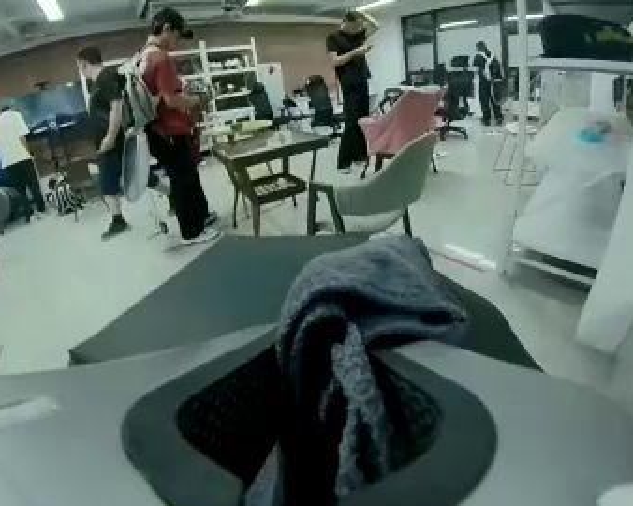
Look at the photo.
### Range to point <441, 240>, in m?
1.7 m

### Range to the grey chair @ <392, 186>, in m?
0.9 m

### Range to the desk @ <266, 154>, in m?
1.4 m

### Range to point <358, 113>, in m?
2.7 m

